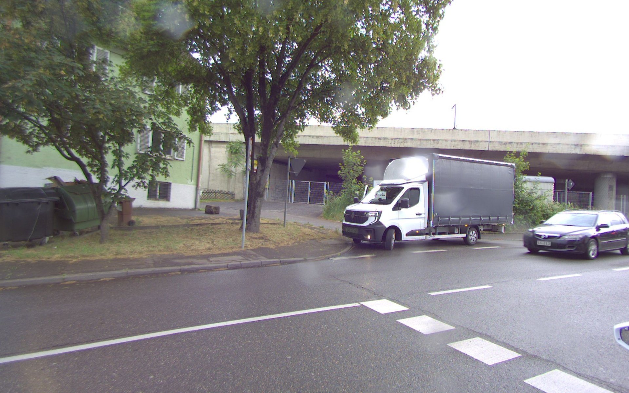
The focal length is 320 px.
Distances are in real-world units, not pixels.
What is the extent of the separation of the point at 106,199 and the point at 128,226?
1.12 m

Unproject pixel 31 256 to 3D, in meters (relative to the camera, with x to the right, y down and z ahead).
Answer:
(-6.34, 1.24, 7.16)

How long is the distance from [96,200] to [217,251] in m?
3.56

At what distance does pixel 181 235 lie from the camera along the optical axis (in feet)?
33.5

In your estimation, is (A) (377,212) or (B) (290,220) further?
(B) (290,220)

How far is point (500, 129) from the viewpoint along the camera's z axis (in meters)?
28.5

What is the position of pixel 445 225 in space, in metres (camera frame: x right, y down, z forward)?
(5.05, 1.00, 12.71)

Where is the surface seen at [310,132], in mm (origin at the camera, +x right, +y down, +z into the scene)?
(-610, -6077, 30868)

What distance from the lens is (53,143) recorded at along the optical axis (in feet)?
28.6

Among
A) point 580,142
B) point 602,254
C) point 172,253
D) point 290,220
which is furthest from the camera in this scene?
point 580,142

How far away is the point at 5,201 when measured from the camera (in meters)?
7.47

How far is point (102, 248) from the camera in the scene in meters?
8.11

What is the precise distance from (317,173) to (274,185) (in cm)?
1095

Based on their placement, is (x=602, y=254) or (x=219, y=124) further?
(x=219, y=124)

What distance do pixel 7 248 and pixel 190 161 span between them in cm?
1086

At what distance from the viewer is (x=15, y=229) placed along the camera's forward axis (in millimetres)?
7713

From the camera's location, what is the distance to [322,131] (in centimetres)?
3069

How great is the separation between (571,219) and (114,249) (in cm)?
1494

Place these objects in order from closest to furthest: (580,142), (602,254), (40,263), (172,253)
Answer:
1. (40,263)
2. (172,253)
3. (602,254)
4. (580,142)

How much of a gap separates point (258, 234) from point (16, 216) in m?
6.15

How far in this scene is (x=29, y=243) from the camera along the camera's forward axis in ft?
27.1

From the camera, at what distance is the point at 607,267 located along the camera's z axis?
26.1 ft
